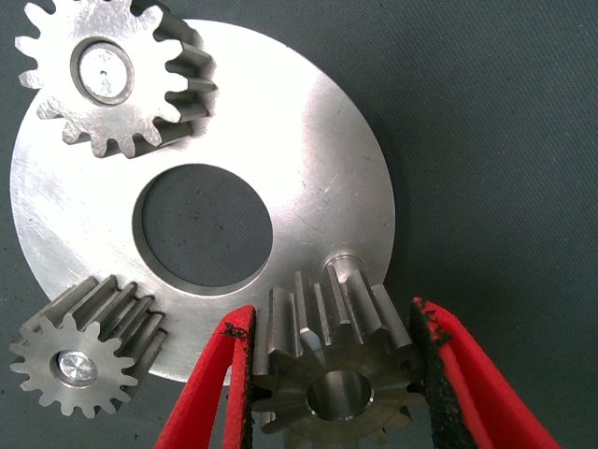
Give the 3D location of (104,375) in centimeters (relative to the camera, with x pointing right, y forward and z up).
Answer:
(-6.5, 11.5, -5.1)

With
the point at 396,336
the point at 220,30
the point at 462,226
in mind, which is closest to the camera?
the point at 396,336

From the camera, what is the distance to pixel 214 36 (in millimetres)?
108

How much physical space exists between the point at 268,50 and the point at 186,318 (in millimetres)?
101

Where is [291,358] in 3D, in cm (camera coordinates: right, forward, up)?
(-0.3, 7.8, -3.0)

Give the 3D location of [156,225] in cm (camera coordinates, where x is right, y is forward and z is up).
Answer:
(-5.6, 13.5, -0.3)

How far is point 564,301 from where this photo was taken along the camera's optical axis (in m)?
0.143

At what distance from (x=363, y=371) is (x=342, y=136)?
73mm

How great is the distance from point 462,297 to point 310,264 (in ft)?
0.206

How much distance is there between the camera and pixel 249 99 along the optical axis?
0.376ft

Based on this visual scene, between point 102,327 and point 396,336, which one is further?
point 102,327

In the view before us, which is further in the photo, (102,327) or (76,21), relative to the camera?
(102,327)

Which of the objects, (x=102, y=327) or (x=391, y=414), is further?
(x=102, y=327)

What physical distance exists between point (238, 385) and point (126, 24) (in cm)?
8.6

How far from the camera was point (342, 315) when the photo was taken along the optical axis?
7.9 centimetres

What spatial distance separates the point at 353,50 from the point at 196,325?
0.115 meters

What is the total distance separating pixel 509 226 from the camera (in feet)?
0.441

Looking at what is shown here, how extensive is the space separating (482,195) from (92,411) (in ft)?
0.508

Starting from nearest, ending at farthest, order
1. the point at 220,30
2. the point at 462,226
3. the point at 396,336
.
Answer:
the point at 396,336, the point at 220,30, the point at 462,226

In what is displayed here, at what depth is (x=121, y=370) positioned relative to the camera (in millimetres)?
115

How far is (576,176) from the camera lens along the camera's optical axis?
0.130 metres

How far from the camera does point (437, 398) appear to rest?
73 millimetres

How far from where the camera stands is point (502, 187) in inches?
5.13
